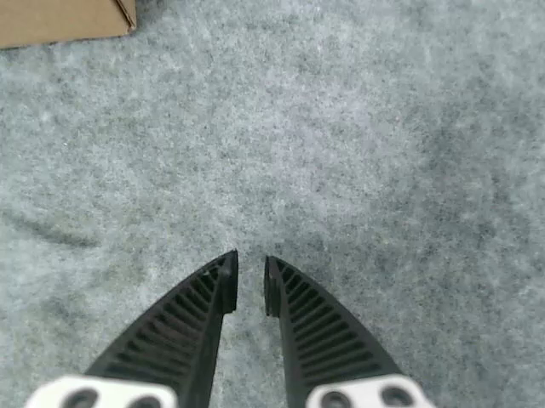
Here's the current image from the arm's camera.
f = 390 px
> For this image, is the camera closer to pixel (370, 39) or not, when compared with pixel (202, 342)? (yes/no)
No.
